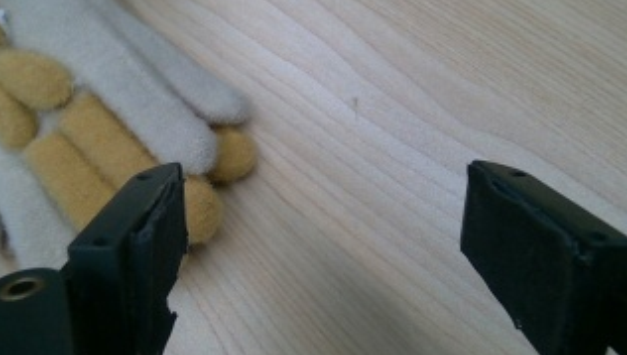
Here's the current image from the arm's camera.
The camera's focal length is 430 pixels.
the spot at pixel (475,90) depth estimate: 0.170 meters
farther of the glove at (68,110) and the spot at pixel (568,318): the glove at (68,110)
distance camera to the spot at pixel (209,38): 0.184 meters
